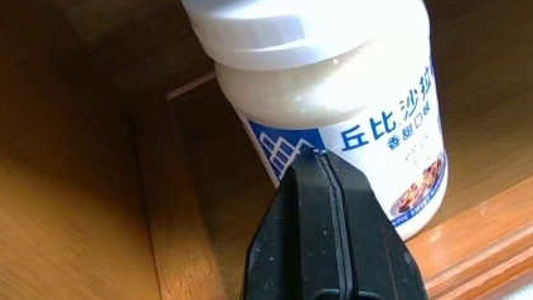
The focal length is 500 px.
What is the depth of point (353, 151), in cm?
12.1
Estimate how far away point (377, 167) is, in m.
0.128
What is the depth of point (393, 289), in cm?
7.0
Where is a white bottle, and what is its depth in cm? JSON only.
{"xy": [305, 8], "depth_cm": 10.0}
